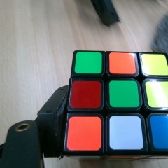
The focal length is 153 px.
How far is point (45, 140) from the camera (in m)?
0.068
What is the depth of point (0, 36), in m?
0.166
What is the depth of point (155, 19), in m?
0.188
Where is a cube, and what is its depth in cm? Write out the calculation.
Location: (123, 101)
Endpoints: (107, 95), (141, 95)
Span in the image = 141 - 107 = 34 px
Real span ~ 1.8 cm
Distance from the camera = focal length * real span / span in the image = 153 * 1.8 / 34 = 8.1 cm
